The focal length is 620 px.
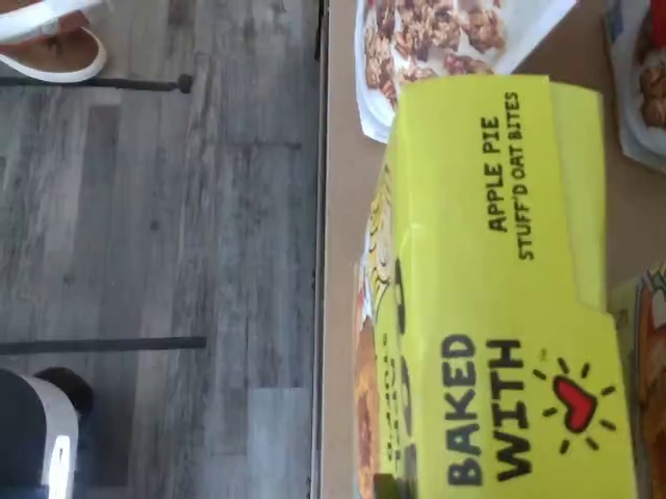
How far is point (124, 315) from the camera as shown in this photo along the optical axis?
998 mm

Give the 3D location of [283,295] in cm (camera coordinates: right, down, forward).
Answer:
(-9.5, 5.7, 102.1)

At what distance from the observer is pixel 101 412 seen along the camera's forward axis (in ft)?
3.124

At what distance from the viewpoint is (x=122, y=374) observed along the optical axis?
97.1 centimetres

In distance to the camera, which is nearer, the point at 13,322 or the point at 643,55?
the point at 643,55

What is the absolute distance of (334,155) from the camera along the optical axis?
30.9cm

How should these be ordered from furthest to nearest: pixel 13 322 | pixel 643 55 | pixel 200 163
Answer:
pixel 200 163 > pixel 13 322 > pixel 643 55

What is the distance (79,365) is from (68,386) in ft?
0.515

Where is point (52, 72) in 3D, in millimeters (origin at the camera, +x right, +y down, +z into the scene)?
(-496, -324, 1084)

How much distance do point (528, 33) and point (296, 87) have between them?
980 millimetres

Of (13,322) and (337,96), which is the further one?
(13,322)

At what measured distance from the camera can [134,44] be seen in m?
1.146

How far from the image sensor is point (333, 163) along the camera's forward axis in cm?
30.7

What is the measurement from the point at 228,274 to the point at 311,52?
44.7 cm

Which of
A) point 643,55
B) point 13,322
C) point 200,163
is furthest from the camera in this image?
point 200,163

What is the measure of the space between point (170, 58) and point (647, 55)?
1.000 metres

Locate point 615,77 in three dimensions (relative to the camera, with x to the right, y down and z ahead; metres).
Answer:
(0.137, -0.092, 0.317)

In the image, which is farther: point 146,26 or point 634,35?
point 146,26

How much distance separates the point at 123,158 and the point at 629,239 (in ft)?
3.089

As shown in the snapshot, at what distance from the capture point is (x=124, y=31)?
115.4 cm

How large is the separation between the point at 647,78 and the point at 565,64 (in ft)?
0.164

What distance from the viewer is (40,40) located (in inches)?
41.20

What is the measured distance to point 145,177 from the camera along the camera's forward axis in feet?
3.505
